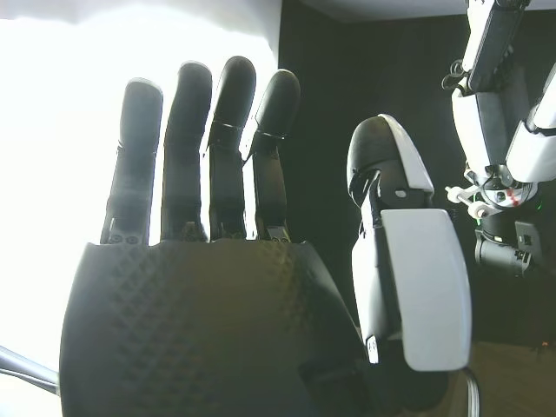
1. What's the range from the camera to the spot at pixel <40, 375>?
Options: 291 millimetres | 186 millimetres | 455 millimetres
291 millimetres
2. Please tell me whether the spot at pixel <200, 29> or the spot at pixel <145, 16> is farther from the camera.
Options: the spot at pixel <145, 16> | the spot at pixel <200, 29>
the spot at pixel <200, 29>
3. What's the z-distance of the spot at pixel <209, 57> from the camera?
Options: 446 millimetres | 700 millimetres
446 millimetres
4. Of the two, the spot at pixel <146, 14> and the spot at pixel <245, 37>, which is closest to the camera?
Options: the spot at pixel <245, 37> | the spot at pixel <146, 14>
the spot at pixel <146, 14>
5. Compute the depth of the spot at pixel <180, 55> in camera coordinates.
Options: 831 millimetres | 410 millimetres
410 millimetres
